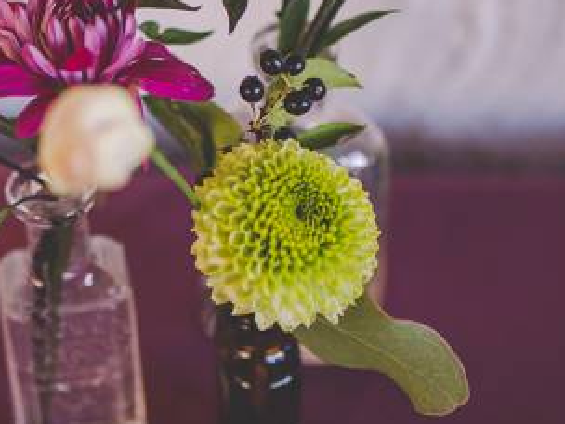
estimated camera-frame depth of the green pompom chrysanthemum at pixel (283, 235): 36.7 cm
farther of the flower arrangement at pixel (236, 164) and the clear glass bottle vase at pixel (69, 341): The clear glass bottle vase
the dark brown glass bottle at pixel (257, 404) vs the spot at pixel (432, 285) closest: The dark brown glass bottle at pixel (257, 404)
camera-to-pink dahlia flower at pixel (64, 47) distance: 37.6 cm
